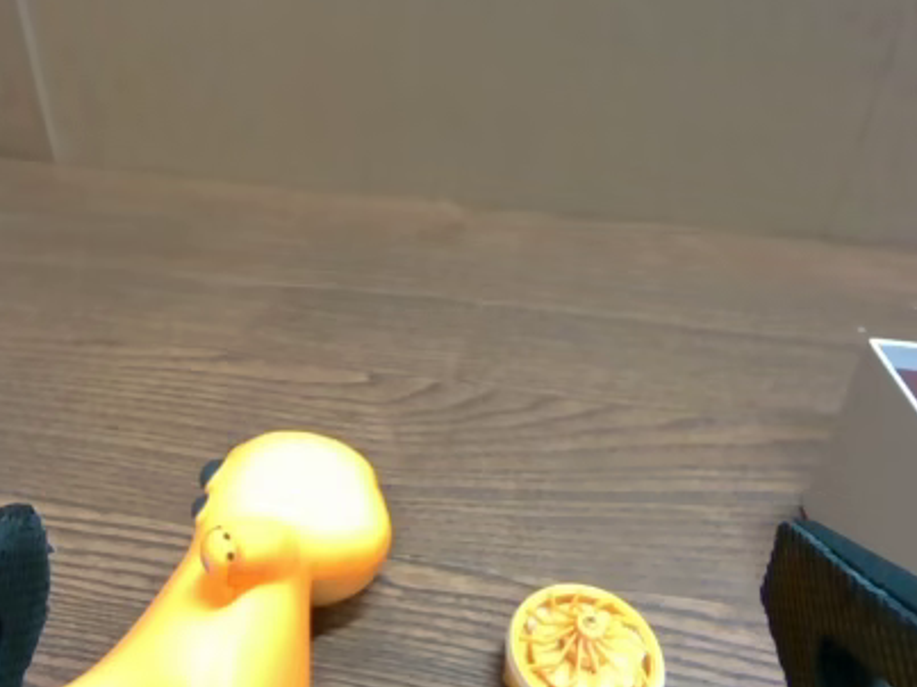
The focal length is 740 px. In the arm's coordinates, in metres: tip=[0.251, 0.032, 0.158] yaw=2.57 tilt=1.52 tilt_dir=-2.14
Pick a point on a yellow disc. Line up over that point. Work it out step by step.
Yellow disc: at (585, 635)
Where the gripper would land: below the picture
Offset right in the picture ≈ 0.067 m
Offset up in the picture ≈ 0.093 m
Picture right, in the arm's axes = (cos(yaw), sin(yaw)) = (cos(2.57), sin(2.57)) = (-0.841, 0.541)
Picture up, in the arm's axes = (-sin(yaw), cos(yaw)) = (-0.541, -0.841)
Move = offset right × picture right + offset up × picture up = 0.067 × (-0.841, 0.541) + 0.093 × (-0.541, -0.841) = (-0.107, -0.042) m
Target = tip + move = (0.251, 0.032) + (-0.107, -0.042) = (0.144, -0.010) m
Length of the move = √((-0.107)² + (-0.042)²) = 0.115 m
Lined up to begin with (within 0.02 m)? 0.115 ≥ 0.02, so no
